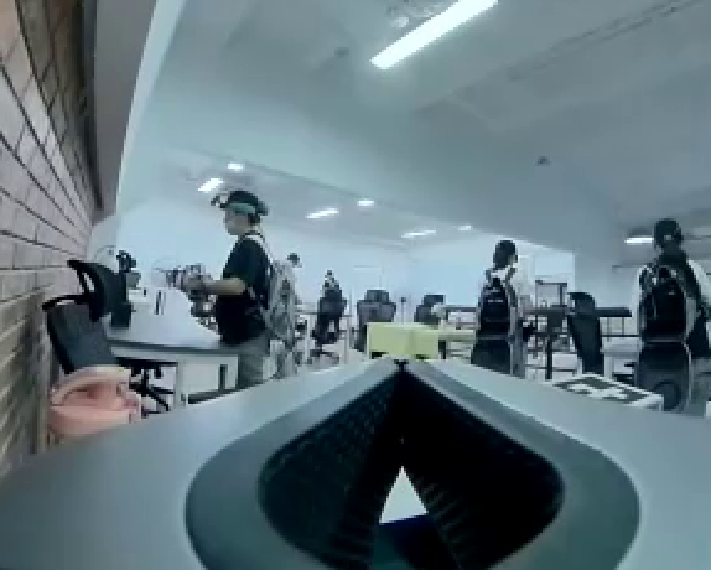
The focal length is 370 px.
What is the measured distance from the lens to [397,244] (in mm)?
5256

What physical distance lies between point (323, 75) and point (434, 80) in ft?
3.972

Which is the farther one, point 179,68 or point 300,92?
point 300,92

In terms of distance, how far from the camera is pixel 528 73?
3.116 m

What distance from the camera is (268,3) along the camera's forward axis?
2.369 meters

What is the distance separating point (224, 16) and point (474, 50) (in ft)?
7.606

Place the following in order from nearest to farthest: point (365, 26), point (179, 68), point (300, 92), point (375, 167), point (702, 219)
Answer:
point (365, 26)
point (179, 68)
point (300, 92)
point (375, 167)
point (702, 219)

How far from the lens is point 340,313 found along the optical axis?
5.629 metres

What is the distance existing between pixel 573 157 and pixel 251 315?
4.812 m

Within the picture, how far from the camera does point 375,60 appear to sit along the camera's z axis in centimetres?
269.9

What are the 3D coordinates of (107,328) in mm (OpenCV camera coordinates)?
(-1198, 260, 1747)

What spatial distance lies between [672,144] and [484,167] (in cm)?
269.9

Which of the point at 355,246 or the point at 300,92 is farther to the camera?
the point at 355,246

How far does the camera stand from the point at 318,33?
2692 millimetres

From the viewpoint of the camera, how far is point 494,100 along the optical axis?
3.727 m

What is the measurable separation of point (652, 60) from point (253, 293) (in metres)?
4.048

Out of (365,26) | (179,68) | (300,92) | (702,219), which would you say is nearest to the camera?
(365,26)

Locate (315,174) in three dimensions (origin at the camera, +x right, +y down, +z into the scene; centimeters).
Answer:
(-41.9, -109.2, 366.5)

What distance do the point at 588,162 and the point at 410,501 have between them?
553.3cm

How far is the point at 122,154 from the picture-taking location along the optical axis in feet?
4.053

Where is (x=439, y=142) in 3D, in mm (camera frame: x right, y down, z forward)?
(1024, -1729, 4258)

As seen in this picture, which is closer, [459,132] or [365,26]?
[365,26]

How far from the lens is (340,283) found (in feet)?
17.508
